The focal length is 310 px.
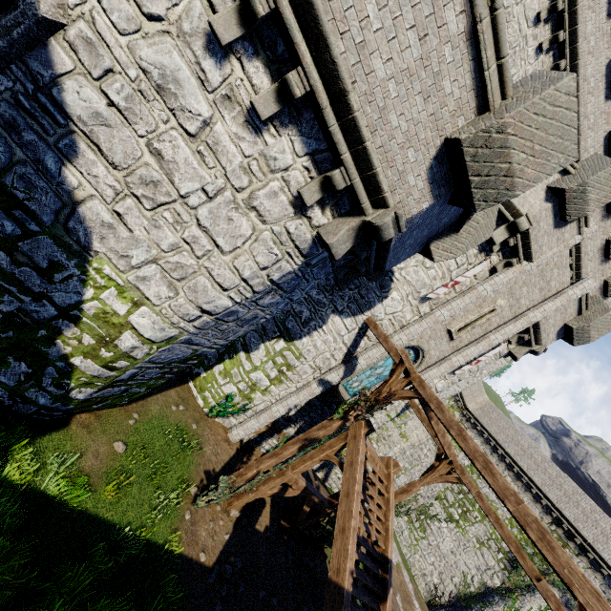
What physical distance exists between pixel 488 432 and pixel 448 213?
3414 cm

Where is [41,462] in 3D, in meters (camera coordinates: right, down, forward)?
(-5.34, 3.17, 6.18)

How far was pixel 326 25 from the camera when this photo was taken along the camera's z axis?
4.06m

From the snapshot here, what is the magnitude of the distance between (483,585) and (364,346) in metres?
27.1

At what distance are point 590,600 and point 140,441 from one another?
10013 mm

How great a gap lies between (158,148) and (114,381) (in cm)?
501

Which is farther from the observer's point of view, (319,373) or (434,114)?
(319,373)

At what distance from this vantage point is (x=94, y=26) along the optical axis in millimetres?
3980

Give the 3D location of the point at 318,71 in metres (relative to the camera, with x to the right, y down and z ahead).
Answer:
(0.19, -3.40, 4.44)

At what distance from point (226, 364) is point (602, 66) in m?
19.9

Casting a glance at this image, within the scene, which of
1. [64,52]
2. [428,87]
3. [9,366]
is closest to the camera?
[64,52]

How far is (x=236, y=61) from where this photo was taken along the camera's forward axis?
446cm

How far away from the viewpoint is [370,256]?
711 cm

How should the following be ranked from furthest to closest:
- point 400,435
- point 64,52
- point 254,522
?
point 400,435 > point 254,522 > point 64,52

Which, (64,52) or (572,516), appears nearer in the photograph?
(64,52)

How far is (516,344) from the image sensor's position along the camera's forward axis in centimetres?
1505

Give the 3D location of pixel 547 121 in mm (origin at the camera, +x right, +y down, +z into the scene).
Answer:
(3772, -2864, 4762)

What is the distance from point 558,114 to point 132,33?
20.8 ft

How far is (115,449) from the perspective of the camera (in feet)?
25.8

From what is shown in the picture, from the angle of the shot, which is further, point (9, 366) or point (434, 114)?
point (9, 366)

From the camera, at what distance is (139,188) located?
4934 mm

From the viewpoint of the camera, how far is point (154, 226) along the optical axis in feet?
17.2

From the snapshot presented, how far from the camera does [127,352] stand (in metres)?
6.25
